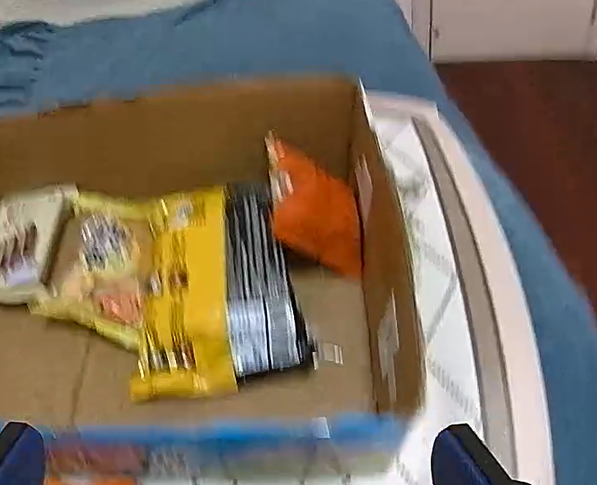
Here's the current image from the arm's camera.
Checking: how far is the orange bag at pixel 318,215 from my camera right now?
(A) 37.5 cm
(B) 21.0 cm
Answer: A
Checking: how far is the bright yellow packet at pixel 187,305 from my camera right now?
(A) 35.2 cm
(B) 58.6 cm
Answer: A
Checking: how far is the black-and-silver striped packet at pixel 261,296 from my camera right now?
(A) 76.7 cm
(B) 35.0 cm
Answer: B
